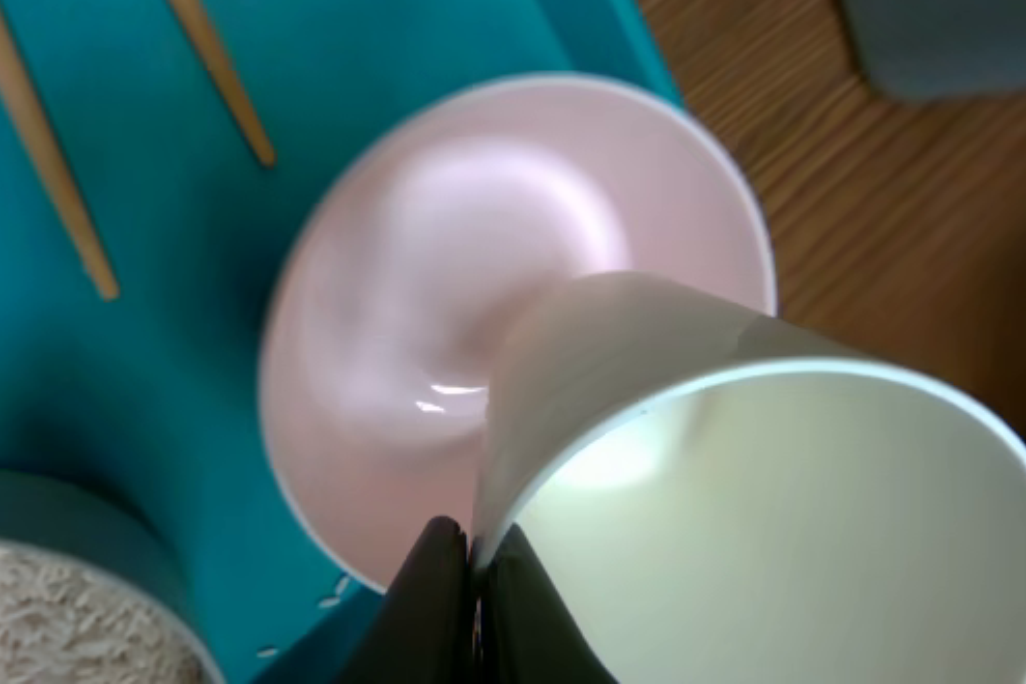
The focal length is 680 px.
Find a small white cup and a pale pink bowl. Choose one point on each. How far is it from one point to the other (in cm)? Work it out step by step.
Small white cup: pixel (784, 508), depth ~ 13.3 cm
Pale pink bowl: pixel (552, 179), depth ~ 16.0 cm
Difference in the image plane ~ 8.3 cm
Depth difference = 16.0 - 13.3 = 2.7 cm
Straight-line distance = sqrt(difference in the image plane**2 + depth difference**2) = sqrt(8.3**2 + 2.7**2) = 8.7 cm
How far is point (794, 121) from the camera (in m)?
0.209
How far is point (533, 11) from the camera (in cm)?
17.0
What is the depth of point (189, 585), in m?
0.177
